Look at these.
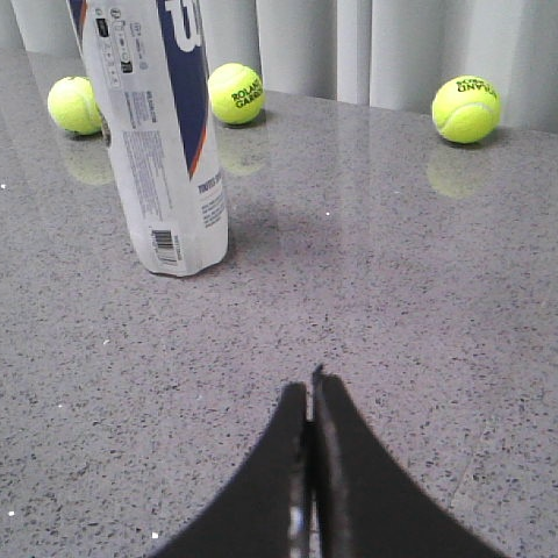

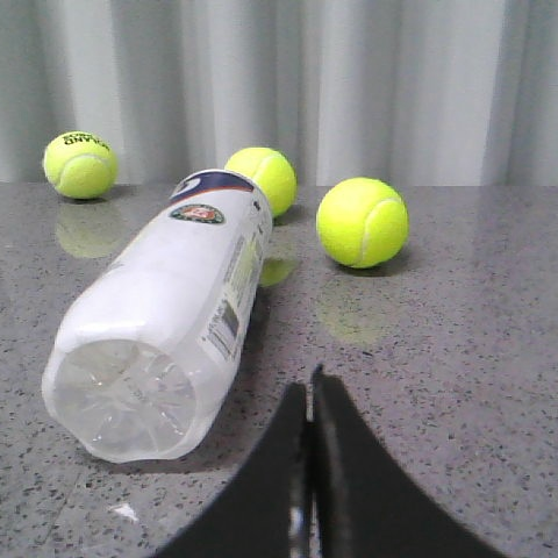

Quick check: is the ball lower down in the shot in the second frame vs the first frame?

yes

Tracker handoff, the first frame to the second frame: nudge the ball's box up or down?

down

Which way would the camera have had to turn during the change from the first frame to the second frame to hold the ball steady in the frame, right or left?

left

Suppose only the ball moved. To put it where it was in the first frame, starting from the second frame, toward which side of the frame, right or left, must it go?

right

